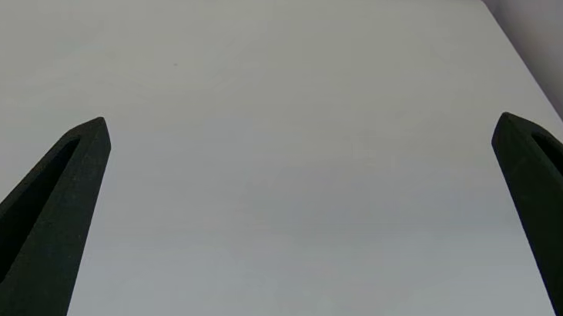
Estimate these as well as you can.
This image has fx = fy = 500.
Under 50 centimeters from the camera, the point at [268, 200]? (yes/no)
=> yes
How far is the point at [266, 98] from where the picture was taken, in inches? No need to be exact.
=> ~18 inches
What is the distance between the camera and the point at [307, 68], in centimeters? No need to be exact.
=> ~50 centimeters
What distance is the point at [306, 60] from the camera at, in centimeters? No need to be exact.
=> ~51 centimeters
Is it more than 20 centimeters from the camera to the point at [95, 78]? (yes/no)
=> yes
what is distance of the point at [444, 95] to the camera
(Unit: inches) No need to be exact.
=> ~19 inches
